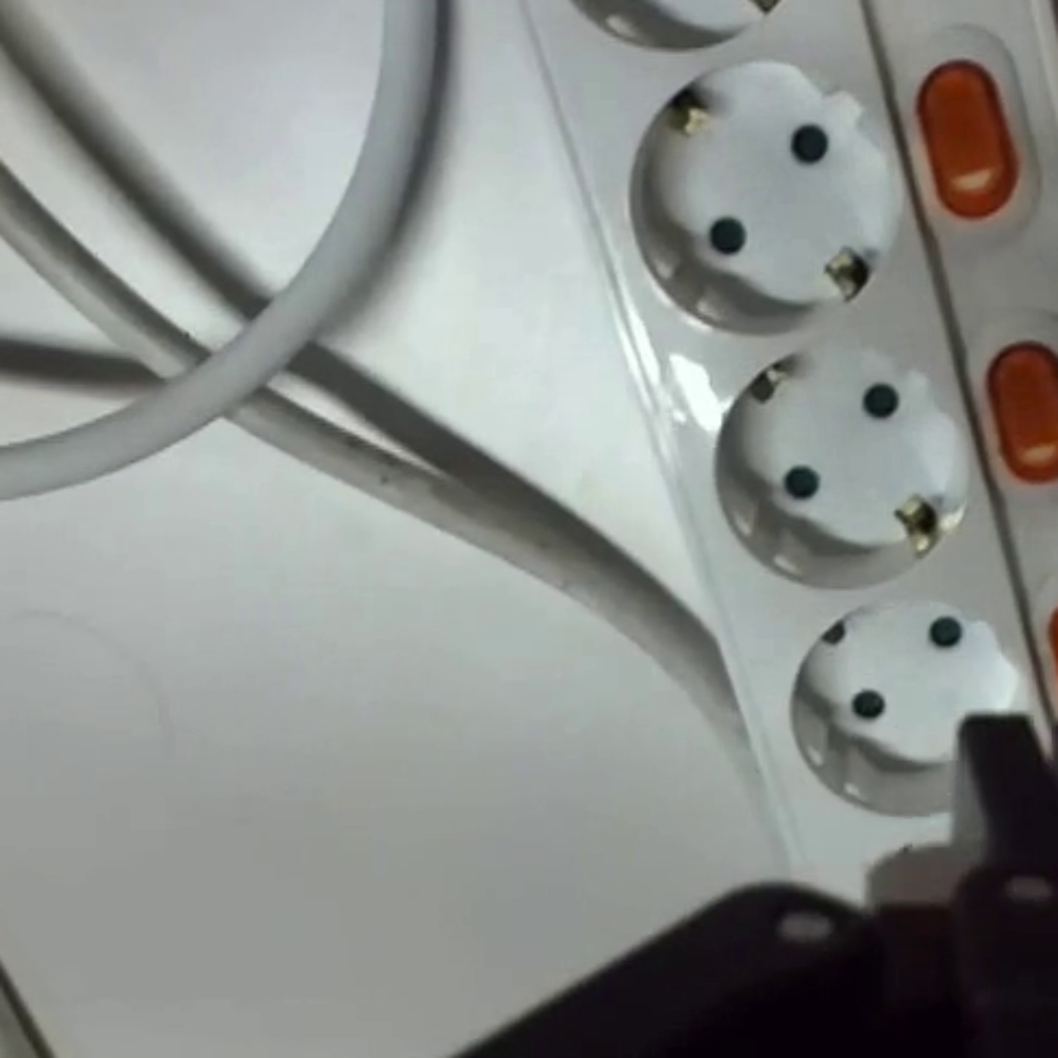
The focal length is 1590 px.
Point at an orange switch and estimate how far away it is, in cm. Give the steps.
Pixel: (963, 114)
Endpoints: (948, 63), (988, 217)
Size in pixels = √((988 - 948)² + (217 - 63)²) = 159 px
Real size ≈ 2.2 cm
Depth = focal length · real size / size in pixels = 1590 · 2.2 / 159 = 22.0 cm
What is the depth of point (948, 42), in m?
0.225
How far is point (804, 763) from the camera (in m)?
0.267
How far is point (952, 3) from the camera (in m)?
0.224
